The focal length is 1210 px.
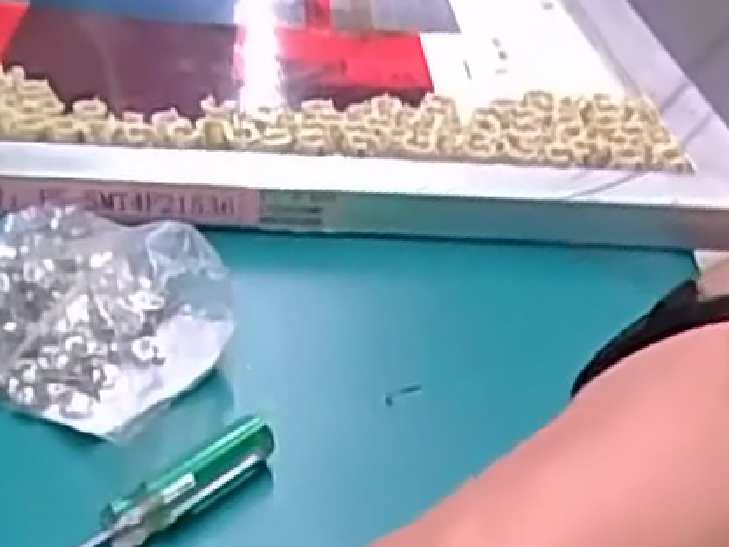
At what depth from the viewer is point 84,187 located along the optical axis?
0.457m

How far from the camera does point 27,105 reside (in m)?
0.499

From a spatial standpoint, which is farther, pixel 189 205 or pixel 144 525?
pixel 189 205

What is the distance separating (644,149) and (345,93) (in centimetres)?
16.5

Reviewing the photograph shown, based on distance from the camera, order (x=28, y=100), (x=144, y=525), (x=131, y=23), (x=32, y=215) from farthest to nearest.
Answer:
(x=131, y=23) > (x=28, y=100) > (x=32, y=215) > (x=144, y=525)

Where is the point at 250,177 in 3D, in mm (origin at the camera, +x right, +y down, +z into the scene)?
(-46, -39, 491)

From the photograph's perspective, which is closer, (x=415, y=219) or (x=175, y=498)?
(x=175, y=498)

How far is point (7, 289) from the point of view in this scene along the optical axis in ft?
1.299

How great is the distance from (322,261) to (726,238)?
0.518ft

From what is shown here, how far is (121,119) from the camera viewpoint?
0.491 meters

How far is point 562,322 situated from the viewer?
490 mm

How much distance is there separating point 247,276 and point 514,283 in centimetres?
10.6

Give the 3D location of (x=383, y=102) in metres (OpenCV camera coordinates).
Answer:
(0.008, -0.074, 0.526)

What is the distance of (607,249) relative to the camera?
1.581ft

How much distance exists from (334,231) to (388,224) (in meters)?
0.021

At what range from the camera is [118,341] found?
0.391 meters

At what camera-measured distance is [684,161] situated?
0.502 meters

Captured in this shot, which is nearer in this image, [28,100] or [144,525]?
[144,525]

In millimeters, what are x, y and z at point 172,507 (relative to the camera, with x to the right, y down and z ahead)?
(-51, 63, 323)

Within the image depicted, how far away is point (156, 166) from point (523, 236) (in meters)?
0.148

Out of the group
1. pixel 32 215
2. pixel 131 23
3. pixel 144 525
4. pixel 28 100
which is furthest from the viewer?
pixel 131 23

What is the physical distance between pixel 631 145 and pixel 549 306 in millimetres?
79

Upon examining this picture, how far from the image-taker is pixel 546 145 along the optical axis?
50.8 centimetres
